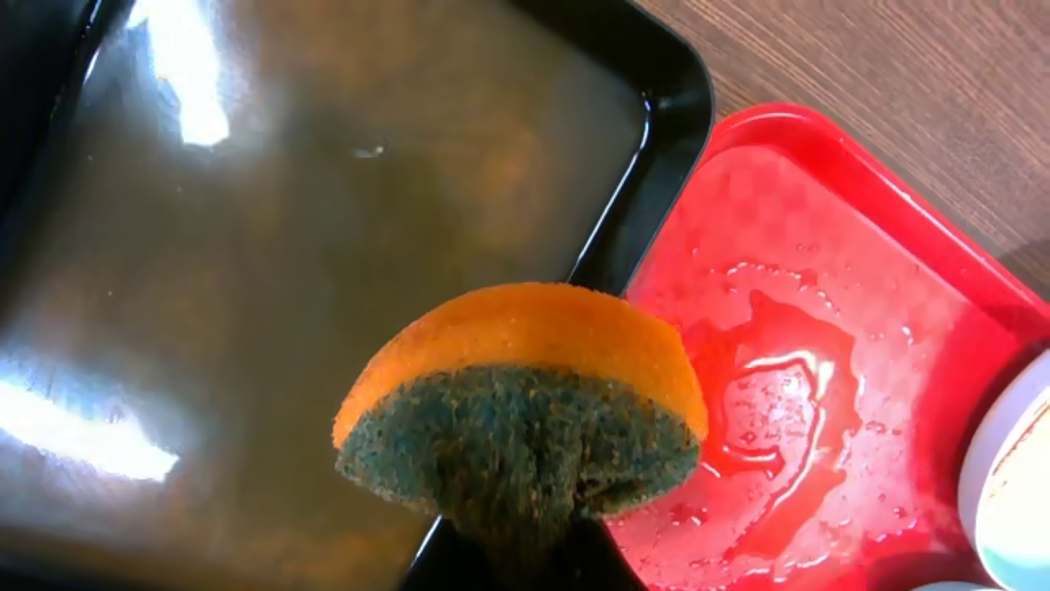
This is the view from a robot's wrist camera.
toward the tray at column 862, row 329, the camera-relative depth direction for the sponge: farther
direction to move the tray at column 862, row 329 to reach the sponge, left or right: left
